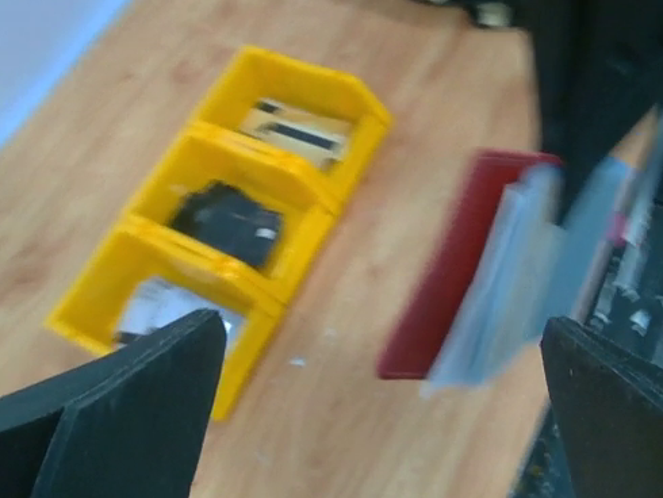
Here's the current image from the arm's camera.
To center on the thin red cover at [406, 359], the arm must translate right.
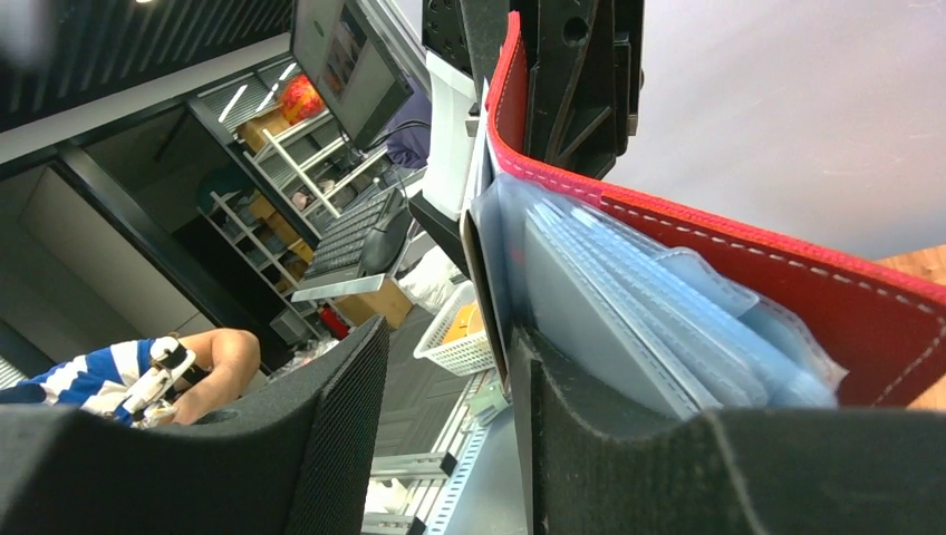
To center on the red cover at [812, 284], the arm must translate right.
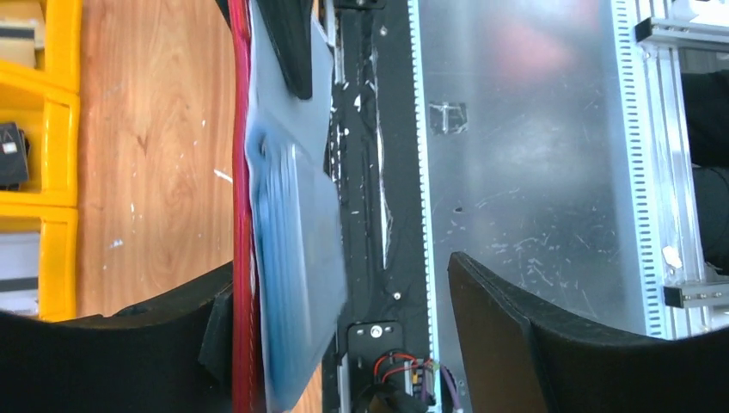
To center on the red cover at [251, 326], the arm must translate left.
